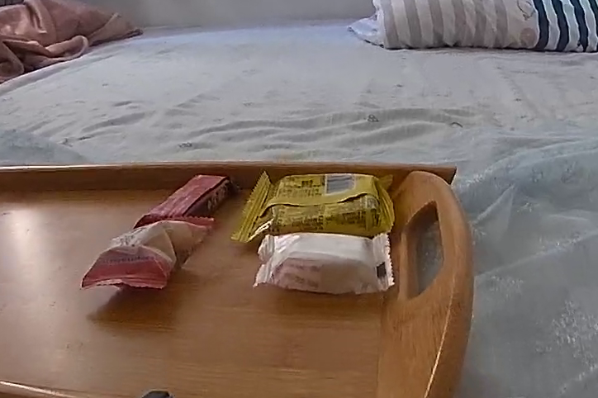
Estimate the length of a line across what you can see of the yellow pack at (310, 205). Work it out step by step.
Physical size ≈ 8.3 cm
Opposite edges: (242, 208), (391, 202)
Size in pixels = sqrt((391 - 242)^2 + (208 - 202)^2) = 149 px
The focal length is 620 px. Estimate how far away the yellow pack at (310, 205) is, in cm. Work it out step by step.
Depth = focal length * physical size / size in pixels = 620 * 8.3 / 149 = 34.5 cm
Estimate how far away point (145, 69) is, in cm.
100.8
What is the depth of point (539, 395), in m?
0.217
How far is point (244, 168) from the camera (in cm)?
39.8
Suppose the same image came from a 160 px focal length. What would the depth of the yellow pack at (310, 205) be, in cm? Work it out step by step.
Depth = focal length * physical size / size in pixels = 160 * 8.3 / 149 = 8.9 cm
